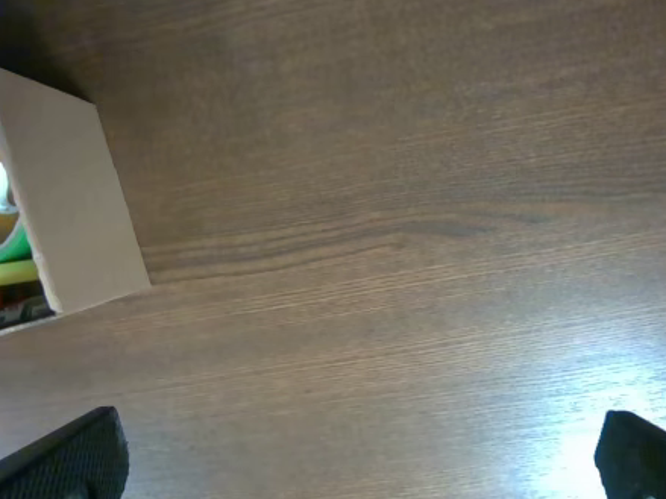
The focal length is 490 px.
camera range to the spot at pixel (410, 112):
336 millimetres.
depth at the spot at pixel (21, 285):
365 millimetres.
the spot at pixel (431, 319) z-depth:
343 millimetres.
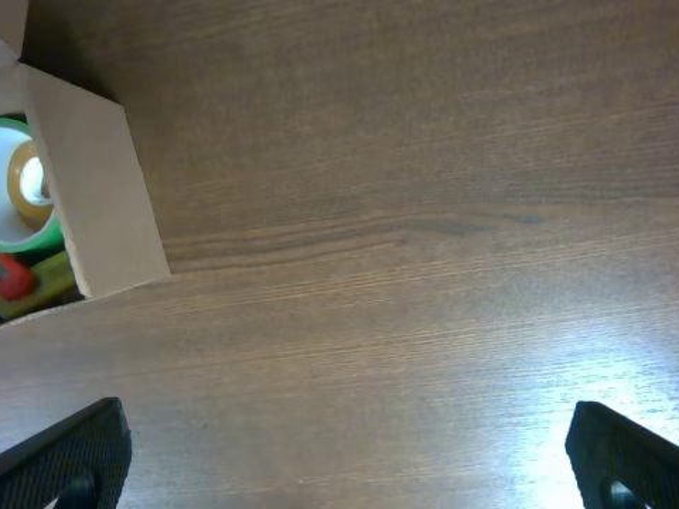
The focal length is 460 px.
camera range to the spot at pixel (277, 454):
364 millimetres.
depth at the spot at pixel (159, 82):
351 millimetres.
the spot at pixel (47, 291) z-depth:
333 millimetres.
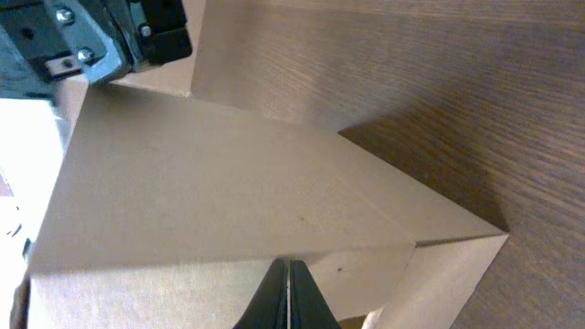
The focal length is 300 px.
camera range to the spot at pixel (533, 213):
181 millimetres.
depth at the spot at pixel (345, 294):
121 millimetres.
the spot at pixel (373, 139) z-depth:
293 millimetres.
